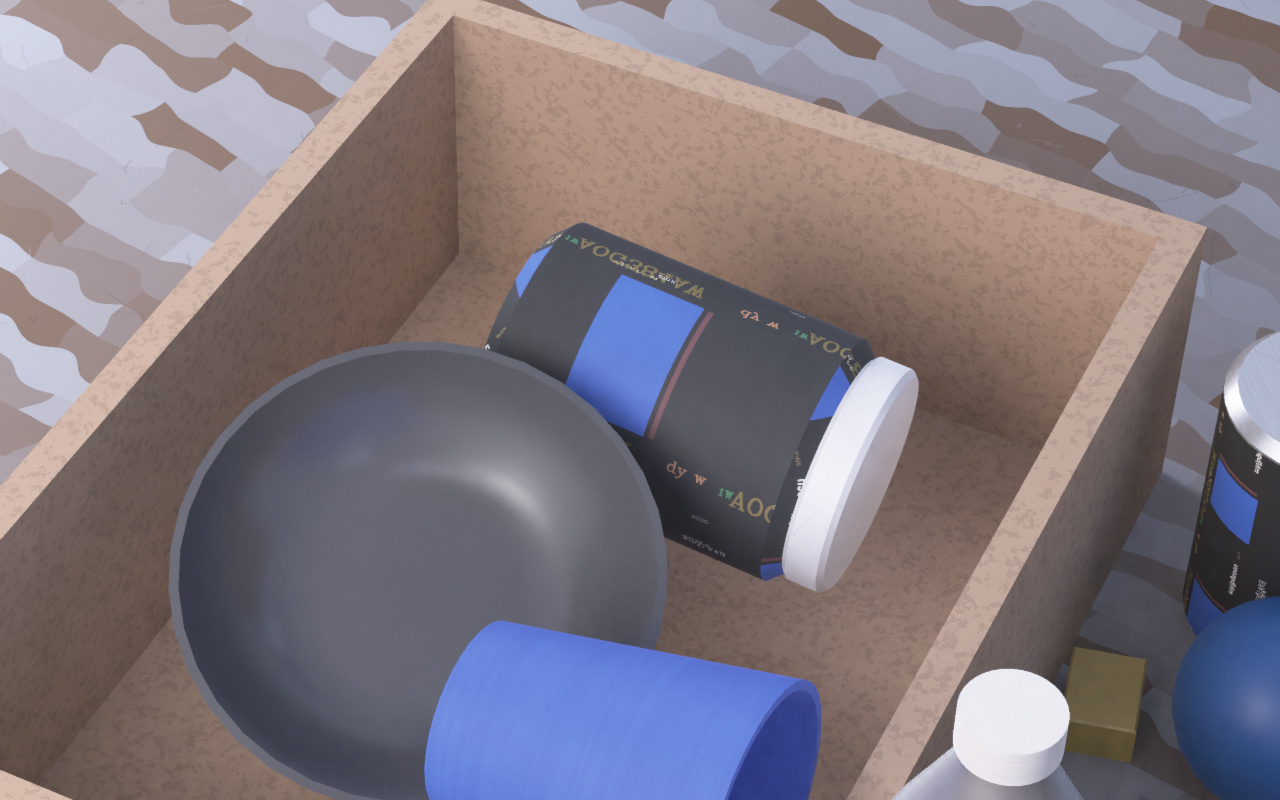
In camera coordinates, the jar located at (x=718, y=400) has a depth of 104.1 centimeters.
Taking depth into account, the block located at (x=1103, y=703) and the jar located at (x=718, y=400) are 17.9 centimeters apart.
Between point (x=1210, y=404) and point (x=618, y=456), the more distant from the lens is point (x=1210, y=404).
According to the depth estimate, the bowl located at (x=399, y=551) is 104.3 centimeters from the camera.
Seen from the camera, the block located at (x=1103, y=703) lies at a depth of 110.6 centimeters.
